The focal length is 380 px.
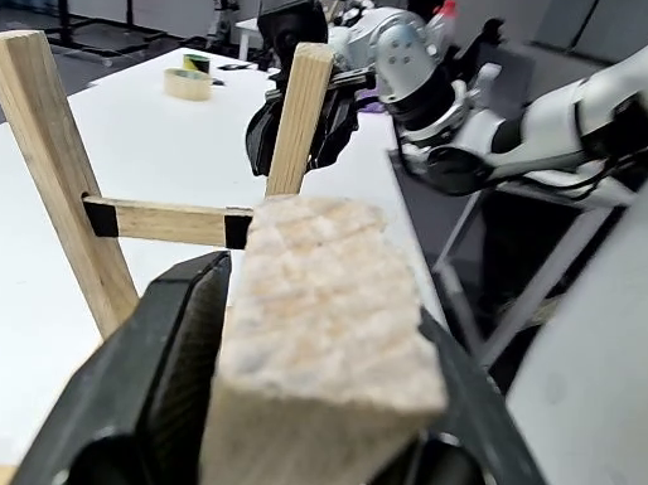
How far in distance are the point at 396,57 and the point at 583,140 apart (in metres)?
0.183

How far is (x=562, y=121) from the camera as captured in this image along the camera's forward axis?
36.3 centimetres

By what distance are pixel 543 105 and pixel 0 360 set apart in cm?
51.9

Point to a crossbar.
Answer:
(167,222)

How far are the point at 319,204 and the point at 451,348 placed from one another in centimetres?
3.9

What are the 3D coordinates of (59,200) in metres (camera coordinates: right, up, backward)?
(-0.116, 0.018, -0.159)

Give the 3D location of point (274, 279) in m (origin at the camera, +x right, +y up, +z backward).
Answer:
(-0.009, -0.006, -0.064)

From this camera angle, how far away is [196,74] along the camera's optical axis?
3.062 feet

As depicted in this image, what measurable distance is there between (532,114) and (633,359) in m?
0.234

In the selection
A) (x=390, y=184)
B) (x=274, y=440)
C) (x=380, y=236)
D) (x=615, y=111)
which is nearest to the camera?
(x=274, y=440)

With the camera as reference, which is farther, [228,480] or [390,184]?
[390,184]

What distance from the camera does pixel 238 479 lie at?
6.1 centimetres

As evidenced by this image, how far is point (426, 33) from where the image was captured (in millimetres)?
390

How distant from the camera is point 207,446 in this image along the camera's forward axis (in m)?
0.058

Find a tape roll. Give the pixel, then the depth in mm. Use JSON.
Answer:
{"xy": [188, 81], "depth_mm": 898}

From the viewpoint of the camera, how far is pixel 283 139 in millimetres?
204

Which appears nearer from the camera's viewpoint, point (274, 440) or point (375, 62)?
point (274, 440)

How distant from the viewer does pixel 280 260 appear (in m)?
0.067

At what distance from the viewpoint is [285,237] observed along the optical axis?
0.237ft
